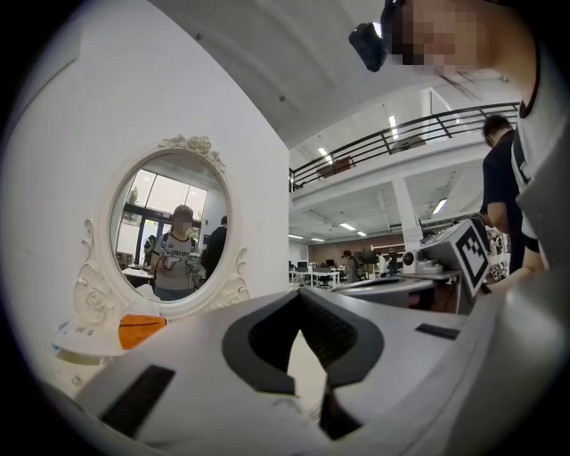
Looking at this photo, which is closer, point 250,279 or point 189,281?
point 189,281

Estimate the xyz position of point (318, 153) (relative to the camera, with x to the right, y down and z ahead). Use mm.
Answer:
(748, -1926, 3340)

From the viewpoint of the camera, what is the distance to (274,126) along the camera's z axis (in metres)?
2.51

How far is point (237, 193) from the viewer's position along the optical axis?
0.60m

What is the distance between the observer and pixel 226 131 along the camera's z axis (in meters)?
0.60

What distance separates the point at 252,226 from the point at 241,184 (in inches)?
8.63

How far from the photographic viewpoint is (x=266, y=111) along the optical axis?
2236mm

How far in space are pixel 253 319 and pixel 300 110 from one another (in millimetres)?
3164

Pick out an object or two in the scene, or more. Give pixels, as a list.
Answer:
- mirror (173, 235)
- orange box (141, 329)

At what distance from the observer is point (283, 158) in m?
1.04

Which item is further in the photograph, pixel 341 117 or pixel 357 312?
pixel 341 117

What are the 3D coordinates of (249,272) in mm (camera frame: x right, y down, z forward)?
(-189, 220, 587)

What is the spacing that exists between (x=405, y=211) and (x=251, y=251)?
7.824ft

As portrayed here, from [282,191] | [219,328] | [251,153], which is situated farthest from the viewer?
[282,191]

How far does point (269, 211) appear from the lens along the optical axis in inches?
30.59

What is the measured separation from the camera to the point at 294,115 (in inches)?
90.17

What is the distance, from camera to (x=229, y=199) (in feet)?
1.81

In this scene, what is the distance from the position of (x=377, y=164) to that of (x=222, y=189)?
276.8 centimetres
